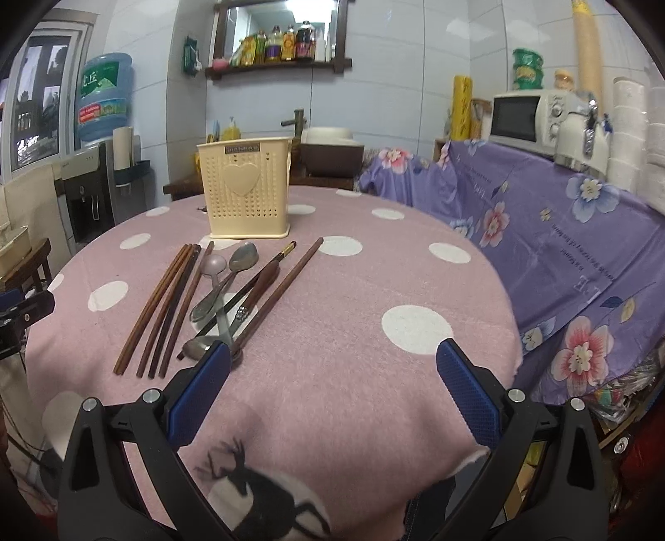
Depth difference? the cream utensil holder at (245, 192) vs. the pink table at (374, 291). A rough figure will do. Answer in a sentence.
Relative to the pink table at (374, 291), the cream utensil holder at (245, 192) is further back by 8 centimetres.

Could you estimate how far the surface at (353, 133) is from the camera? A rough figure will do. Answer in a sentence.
Seen from the camera, the surface at (353, 133) lies at a depth of 122 centimetres.

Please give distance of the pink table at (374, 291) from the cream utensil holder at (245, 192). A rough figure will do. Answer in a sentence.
The straight-line distance between the pink table at (374, 291) and the cream utensil holder at (245, 192) is 24 centimetres.

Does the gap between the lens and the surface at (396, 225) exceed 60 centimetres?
no

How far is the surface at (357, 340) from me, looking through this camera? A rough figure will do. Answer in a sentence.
The camera's distance to the surface at (357, 340) comes out to 22 centimetres.

